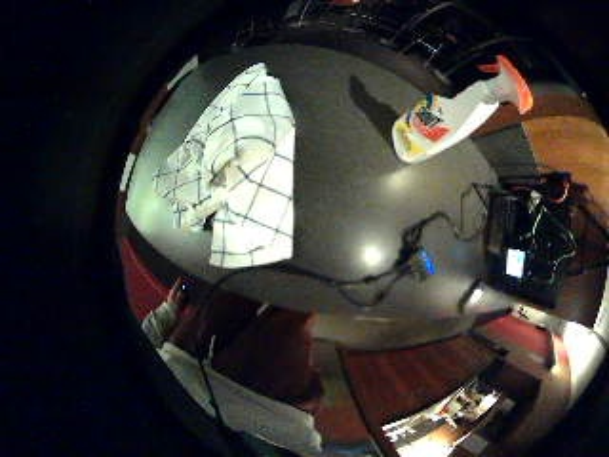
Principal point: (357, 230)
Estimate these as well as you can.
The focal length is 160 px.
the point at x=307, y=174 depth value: 26 cm
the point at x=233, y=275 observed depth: 24 cm
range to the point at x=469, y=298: 42 cm
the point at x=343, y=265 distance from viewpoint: 29 cm
